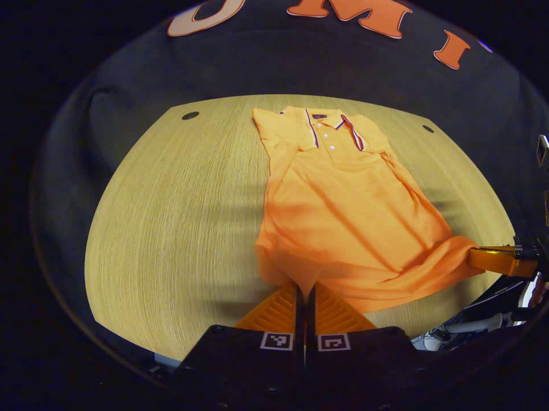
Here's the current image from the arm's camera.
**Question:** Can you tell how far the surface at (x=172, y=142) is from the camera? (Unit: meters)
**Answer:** Depth: 0.374 m.

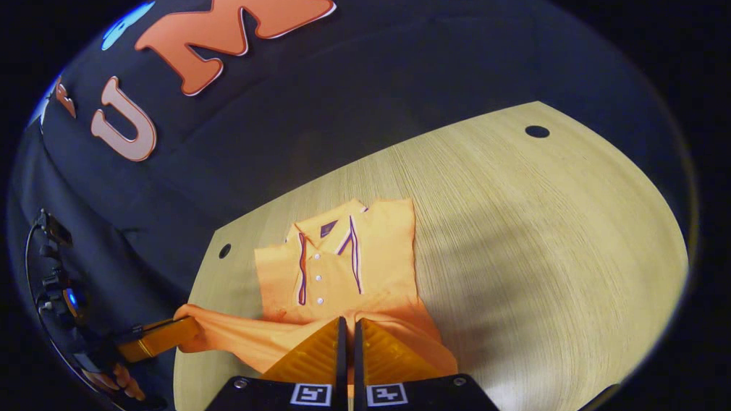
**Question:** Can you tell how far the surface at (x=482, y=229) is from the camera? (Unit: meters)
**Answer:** Depth: 0.287 m.

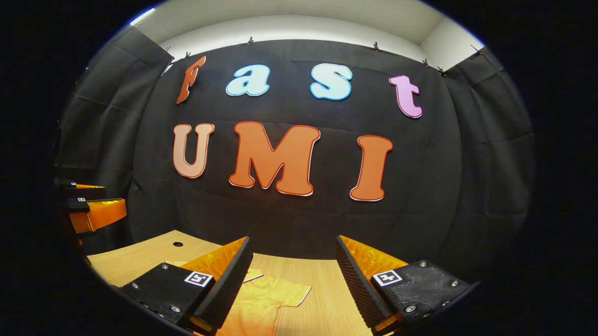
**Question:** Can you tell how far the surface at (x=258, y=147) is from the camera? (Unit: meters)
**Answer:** Depth: 0.653 m.

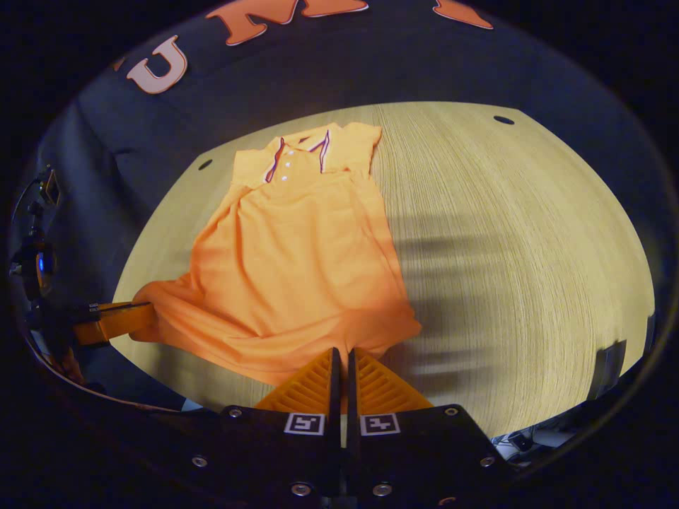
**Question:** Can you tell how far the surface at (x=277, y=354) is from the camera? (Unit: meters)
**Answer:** Depth: 0.173 m.

